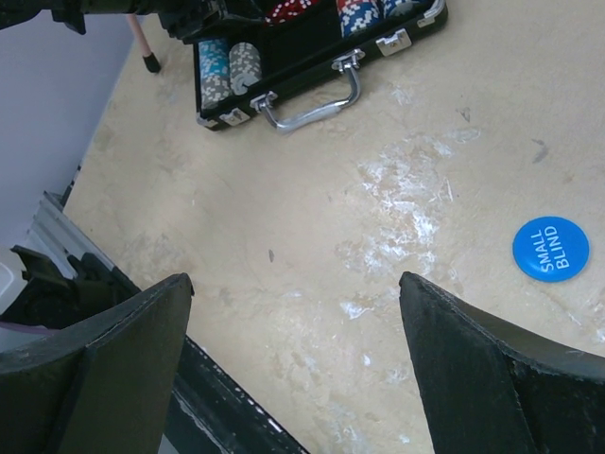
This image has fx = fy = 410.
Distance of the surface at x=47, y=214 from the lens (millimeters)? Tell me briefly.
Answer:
712 mm.
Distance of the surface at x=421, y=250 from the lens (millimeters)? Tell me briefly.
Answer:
367 mm.
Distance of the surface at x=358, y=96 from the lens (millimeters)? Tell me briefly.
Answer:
421 mm.
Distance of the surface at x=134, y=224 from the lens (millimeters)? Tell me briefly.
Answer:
587 mm.
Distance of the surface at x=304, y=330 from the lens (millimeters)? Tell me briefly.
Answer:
413 mm.
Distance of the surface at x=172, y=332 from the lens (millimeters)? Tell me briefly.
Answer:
127 mm.
